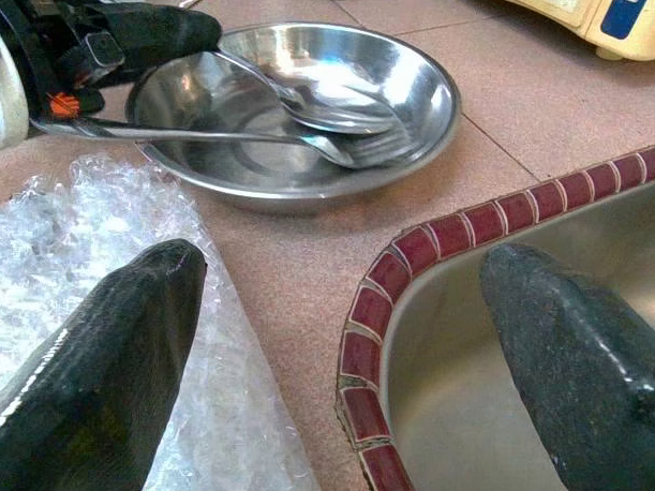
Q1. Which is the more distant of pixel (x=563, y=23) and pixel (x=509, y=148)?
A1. It would be pixel (x=563, y=23).

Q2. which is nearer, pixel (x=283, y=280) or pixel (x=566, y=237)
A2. Pixel (x=283, y=280) is closest.

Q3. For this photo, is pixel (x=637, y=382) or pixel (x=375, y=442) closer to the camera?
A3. Pixel (x=637, y=382) is nearer the lens.

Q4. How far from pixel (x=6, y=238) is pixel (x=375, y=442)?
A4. I'd say 5.9 inches.

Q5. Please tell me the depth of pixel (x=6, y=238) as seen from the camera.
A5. It's about 6.0 inches away.

